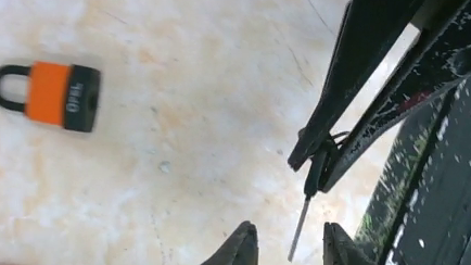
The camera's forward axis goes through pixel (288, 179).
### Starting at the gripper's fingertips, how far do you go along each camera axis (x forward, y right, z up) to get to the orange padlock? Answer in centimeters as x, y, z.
(14.0, -15.7, 8.0)

